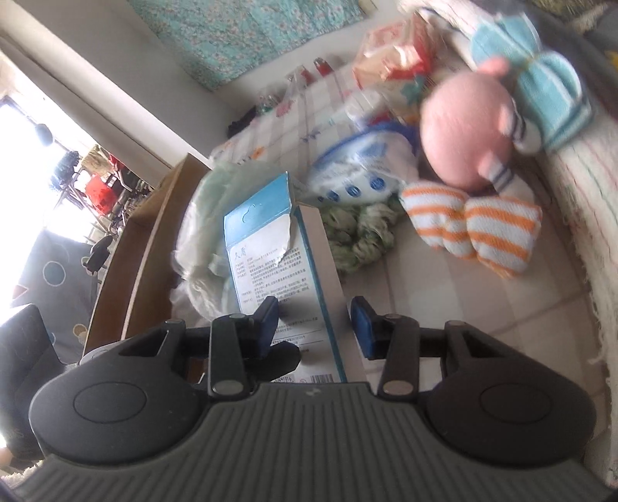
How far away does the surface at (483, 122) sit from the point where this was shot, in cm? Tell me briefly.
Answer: The surface at (483, 122) sits 17.6 cm from the camera.
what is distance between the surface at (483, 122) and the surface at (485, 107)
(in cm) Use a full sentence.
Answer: The segment joining the surface at (483, 122) and the surface at (485, 107) has a length of 1.3 cm.
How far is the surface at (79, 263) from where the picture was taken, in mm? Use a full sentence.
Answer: Seen from the camera, the surface at (79, 263) lies at a depth of 1934 mm.
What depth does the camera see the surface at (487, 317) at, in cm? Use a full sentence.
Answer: From the viewpoint of this photo, the surface at (487, 317) is 18.2 cm away.
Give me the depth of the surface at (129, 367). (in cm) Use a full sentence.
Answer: Seen from the camera, the surface at (129, 367) lies at a depth of 6.1 cm.
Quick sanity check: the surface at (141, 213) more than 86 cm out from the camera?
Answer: no
